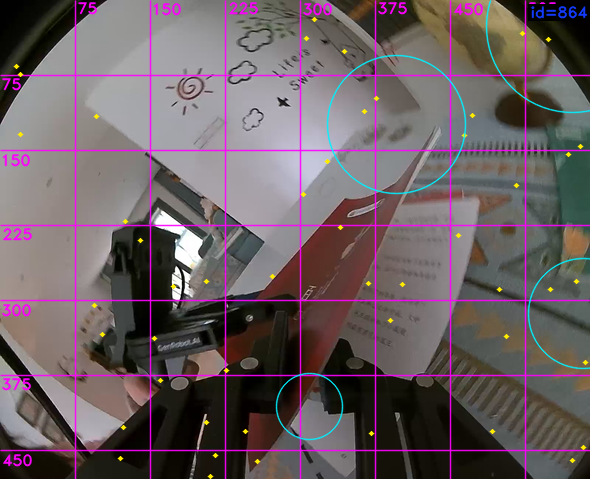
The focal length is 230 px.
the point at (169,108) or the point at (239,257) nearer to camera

The point at (169,108)

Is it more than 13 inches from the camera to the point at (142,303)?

No

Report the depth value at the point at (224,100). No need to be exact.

46 inches

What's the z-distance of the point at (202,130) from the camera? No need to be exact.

47 inches

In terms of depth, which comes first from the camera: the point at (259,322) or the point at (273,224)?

The point at (259,322)

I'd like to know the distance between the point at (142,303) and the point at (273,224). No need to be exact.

58 inches

